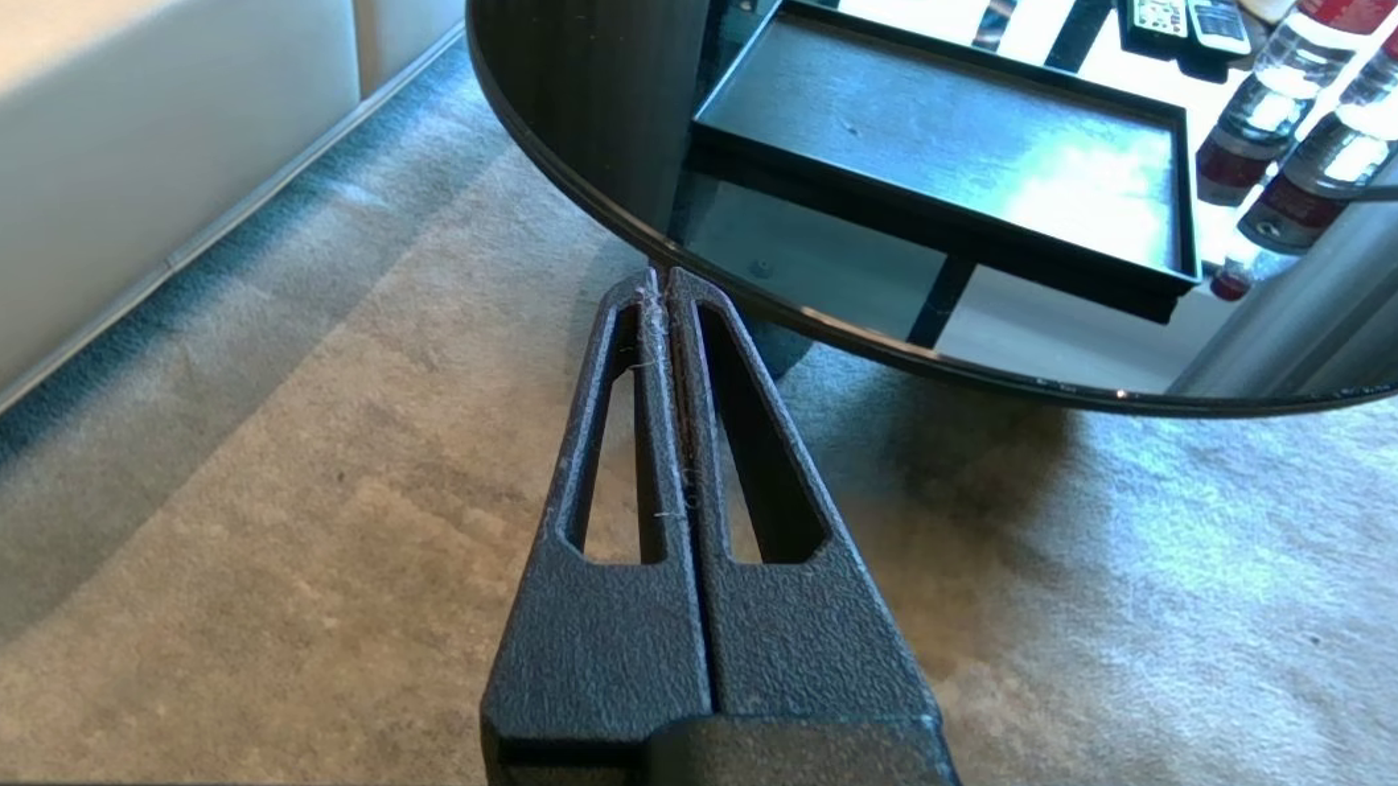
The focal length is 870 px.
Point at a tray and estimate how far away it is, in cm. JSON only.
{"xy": [954, 145], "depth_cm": 66.4}
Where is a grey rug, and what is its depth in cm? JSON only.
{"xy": [180, 592], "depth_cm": 84.8}
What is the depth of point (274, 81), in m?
1.003
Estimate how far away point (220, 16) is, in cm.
87.9
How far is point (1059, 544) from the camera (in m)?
0.944
